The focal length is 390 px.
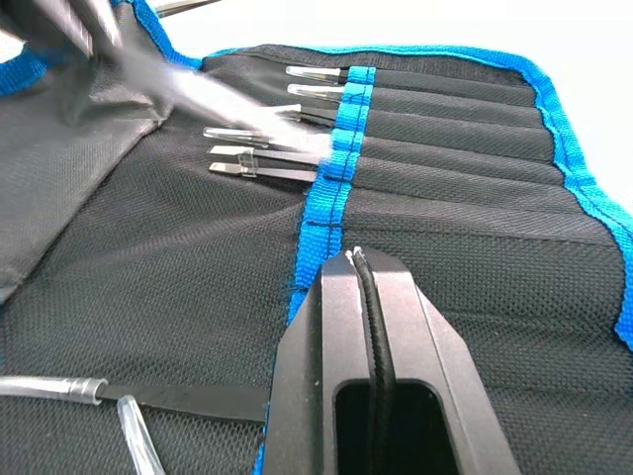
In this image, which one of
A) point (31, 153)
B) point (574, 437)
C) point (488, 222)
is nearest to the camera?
point (574, 437)

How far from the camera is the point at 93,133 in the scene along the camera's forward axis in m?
0.153

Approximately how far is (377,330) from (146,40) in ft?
0.581

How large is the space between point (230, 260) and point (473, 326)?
6.7 cm

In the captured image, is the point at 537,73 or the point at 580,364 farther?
the point at 537,73

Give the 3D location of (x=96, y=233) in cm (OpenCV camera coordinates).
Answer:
(-7.1, -0.1, 12.5)

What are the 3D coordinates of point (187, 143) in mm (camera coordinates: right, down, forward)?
(-49, -35, 148)

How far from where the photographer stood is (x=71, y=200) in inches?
5.13

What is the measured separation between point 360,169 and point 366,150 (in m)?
0.012

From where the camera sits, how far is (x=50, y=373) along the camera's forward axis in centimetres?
9.9

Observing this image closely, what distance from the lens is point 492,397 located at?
87 millimetres

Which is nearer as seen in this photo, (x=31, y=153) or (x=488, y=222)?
(x=488, y=222)

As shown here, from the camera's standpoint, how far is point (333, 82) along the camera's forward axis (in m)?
0.181

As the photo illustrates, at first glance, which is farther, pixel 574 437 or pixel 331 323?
pixel 574 437

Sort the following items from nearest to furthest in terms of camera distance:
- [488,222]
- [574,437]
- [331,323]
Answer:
[331,323], [574,437], [488,222]

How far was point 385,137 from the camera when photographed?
0.470 feet

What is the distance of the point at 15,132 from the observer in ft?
0.499

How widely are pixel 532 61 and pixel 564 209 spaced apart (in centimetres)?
10.7

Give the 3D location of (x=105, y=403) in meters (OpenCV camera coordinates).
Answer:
(-0.051, 0.040, 0.094)

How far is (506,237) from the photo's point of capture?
10.2cm

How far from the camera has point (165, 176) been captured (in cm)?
13.7

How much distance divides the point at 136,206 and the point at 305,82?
9.5 centimetres

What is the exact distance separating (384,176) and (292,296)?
0.162ft
